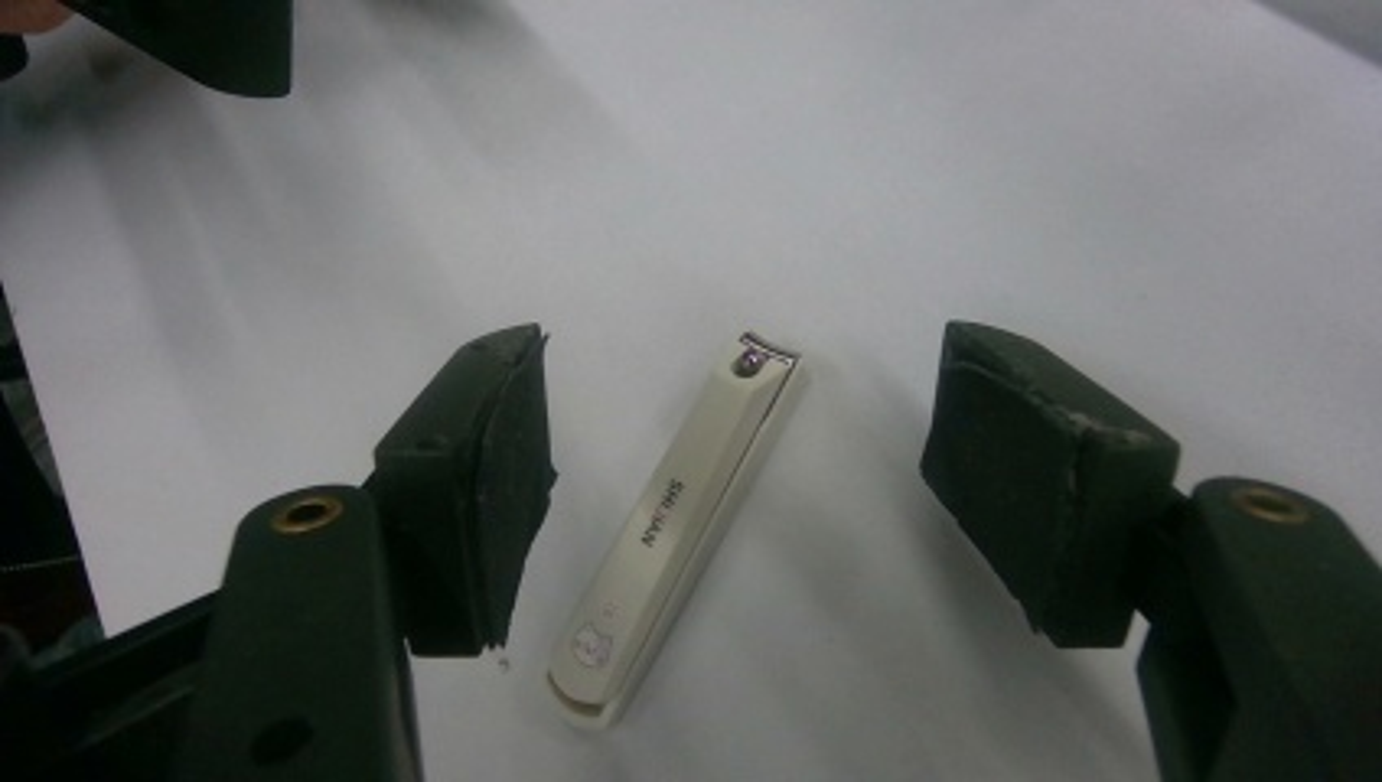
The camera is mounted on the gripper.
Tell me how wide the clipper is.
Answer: 14 millimetres
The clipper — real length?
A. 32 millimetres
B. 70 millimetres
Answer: B
